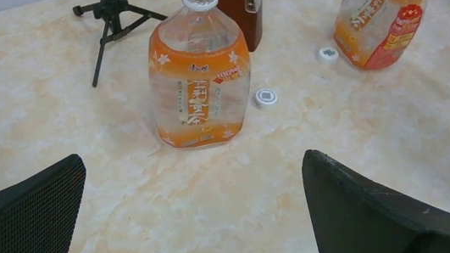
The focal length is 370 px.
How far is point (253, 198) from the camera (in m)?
0.400
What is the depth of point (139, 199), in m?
0.396
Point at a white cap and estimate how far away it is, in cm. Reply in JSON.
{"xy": [326, 53], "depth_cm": 55.9}
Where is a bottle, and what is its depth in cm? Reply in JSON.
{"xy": [199, 59], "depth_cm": 33.3}
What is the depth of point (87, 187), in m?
0.406
